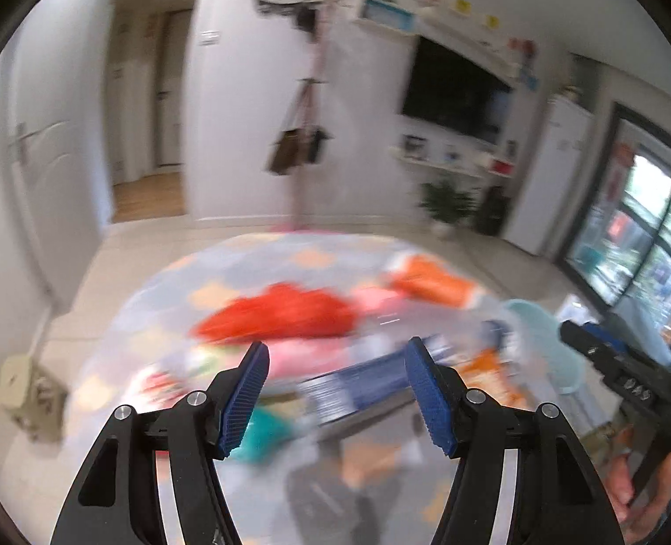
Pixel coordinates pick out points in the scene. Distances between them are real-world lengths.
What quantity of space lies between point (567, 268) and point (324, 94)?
10.086 feet

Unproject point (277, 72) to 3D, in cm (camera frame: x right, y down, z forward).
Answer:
(-33.3, -115.4, 122.1)

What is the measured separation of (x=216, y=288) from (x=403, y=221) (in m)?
2.10

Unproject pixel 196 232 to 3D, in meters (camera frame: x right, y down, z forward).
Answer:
(-0.955, -0.276, 1.677)

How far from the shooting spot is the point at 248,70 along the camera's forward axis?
1.17m

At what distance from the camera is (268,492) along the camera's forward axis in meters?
0.15

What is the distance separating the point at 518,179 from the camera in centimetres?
227.6

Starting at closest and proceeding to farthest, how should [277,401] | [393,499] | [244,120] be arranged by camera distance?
1. [393,499]
2. [277,401]
3. [244,120]

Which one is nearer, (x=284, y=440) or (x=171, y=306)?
(x=284, y=440)

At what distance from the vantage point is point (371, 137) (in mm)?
1685

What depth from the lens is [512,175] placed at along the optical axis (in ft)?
7.28

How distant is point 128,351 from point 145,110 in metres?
3.06

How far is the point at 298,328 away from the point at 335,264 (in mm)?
181

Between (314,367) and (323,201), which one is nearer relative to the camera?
(314,367)

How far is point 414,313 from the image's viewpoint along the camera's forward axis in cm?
26.8

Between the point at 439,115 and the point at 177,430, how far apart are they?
2.11 metres

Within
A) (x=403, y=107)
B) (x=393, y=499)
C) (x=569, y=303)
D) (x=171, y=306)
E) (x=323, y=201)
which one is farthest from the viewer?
(x=323, y=201)

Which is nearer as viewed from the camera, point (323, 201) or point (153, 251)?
point (153, 251)

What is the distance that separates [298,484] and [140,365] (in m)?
0.19

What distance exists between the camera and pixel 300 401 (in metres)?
0.23

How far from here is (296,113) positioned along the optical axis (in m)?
1.31

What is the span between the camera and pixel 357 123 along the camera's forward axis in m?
1.60

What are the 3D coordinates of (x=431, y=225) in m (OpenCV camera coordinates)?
(0.800, -0.393, 2.147)
